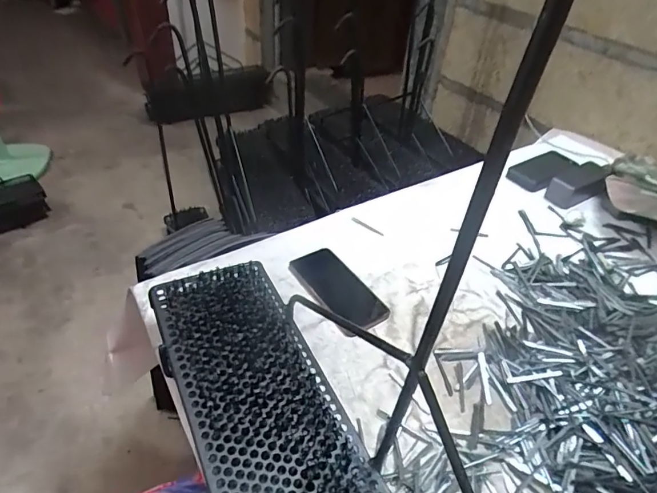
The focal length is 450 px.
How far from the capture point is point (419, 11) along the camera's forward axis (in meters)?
1.281

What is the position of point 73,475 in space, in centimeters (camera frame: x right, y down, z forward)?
(-58.1, 52.2, 103.0)

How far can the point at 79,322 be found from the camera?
1.328 metres

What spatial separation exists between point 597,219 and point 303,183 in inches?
28.23

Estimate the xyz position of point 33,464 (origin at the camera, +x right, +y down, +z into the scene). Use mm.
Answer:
(-673, 497, 1032)

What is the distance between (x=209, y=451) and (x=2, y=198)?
1.537m

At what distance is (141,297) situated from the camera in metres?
0.627

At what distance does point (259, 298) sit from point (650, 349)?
53.4 centimetres

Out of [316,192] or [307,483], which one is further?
[316,192]

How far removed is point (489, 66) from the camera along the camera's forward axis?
54.84 inches

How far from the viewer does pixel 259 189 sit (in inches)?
49.99

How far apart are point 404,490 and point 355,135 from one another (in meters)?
1.132

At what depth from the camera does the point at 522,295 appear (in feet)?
2.306

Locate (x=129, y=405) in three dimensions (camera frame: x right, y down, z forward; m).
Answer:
(-0.499, 0.398, 1.134)

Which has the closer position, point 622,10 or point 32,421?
point 622,10

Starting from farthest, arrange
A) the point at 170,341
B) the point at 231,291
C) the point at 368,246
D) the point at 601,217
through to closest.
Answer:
the point at 601,217 → the point at 368,246 → the point at 231,291 → the point at 170,341

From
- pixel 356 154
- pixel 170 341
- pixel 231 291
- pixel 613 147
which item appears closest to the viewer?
pixel 170 341

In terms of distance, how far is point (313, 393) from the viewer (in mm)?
460

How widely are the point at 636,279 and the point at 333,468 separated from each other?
0.623m

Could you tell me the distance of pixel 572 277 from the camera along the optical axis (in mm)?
733

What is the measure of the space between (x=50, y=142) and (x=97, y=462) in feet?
5.387

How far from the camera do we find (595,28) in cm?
106.8

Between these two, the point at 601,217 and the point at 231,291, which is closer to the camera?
the point at 231,291
